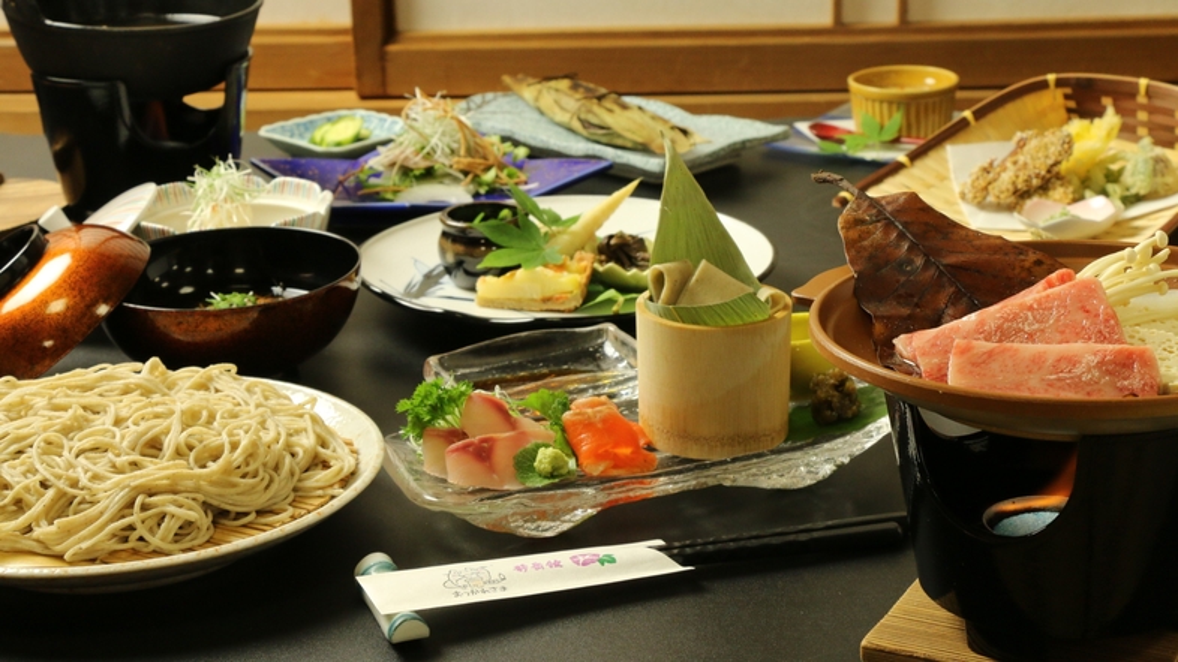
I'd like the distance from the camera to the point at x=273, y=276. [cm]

~98.9 centimetres.

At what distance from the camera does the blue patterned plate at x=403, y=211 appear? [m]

~1.202 metres.

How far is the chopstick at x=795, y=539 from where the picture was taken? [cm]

~74.3 centimetres.

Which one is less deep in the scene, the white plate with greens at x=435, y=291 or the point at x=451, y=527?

The point at x=451, y=527.

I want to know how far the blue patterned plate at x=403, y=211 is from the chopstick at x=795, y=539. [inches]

~20.9 inches.

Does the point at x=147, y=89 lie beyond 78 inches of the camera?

No.

